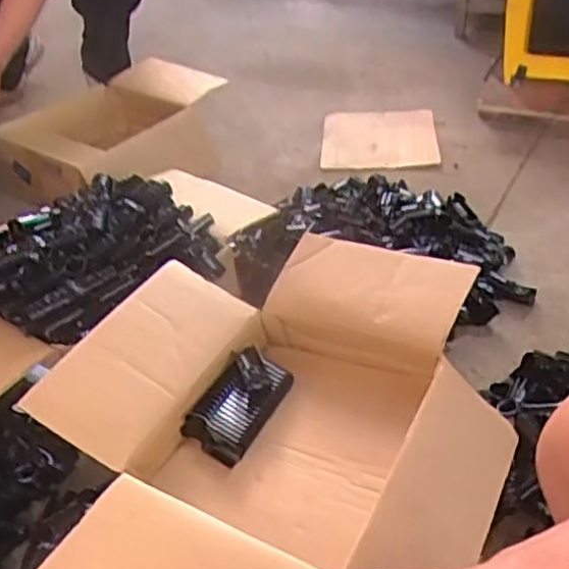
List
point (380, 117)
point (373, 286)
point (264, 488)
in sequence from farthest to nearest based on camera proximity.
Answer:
1. point (380, 117)
2. point (373, 286)
3. point (264, 488)

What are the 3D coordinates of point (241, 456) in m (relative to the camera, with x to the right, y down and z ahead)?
(-0.051, 0.203, 0.832)

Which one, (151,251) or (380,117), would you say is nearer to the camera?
(151,251)

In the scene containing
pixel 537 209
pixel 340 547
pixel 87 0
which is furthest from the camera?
pixel 87 0

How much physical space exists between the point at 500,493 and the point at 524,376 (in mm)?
184

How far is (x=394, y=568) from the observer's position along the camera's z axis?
67.4cm

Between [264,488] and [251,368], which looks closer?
[264,488]

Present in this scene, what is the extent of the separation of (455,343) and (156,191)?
0.535 meters

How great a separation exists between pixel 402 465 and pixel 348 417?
0.499ft

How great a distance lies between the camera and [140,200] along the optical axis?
3.745 ft

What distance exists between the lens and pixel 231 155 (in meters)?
1.741

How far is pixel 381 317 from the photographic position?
0.876 m

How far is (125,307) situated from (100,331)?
5.0cm

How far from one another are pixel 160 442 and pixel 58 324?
25.2 centimetres

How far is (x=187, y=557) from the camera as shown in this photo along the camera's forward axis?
2.196 feet

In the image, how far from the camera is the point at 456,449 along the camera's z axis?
774 mm

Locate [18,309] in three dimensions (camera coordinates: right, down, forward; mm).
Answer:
(-367, 36, 1006)

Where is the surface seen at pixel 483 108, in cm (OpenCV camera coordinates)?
(49.5, -43.6, 177.2)

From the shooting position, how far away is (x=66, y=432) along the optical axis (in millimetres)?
802

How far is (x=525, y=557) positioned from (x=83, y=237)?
0.896m

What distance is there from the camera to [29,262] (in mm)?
1024

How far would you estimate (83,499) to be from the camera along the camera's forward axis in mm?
865

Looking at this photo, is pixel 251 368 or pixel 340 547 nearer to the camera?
pixel 340 547
